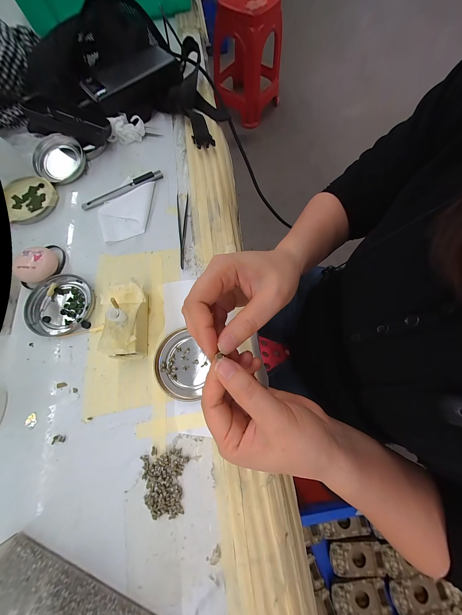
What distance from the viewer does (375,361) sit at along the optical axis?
19.5cm

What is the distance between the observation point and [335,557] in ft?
1.309

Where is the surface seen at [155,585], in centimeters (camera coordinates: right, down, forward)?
(-6.8, 25.0, 18.4)

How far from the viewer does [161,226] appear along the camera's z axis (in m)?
0.292

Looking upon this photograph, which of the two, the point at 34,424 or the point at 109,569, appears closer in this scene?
the point at 109,569

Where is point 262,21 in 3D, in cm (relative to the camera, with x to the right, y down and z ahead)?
(17.7, -161.4, 115.1)

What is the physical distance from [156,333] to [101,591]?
0.746 feet

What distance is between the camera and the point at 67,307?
256 millimetres

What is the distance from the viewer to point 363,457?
6.62 inches

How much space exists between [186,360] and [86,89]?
45.2 centimetres

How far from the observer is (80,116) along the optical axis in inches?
12.67

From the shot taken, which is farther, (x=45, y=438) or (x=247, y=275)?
(x=45, y=438)

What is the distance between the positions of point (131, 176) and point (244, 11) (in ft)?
5.415

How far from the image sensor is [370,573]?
0.386 m

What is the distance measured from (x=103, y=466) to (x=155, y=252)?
251mm

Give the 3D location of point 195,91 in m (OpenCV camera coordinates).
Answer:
(-0.062, -0.373, 0.354)

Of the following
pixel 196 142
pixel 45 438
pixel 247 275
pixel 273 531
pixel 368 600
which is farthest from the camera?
pixel 368 600

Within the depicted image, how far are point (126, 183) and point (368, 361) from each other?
39.5 centimetres

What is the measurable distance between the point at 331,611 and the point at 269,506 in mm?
430

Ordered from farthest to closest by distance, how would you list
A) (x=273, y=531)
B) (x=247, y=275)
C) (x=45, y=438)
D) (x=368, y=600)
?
(x=368, y=600) → (x=45, y=438) → (x=273, y=531) → (x=247, y=275)

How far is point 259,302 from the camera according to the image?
0.513 feet

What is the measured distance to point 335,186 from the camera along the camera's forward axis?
308 mm

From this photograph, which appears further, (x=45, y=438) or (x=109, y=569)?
(x=45, y=438)
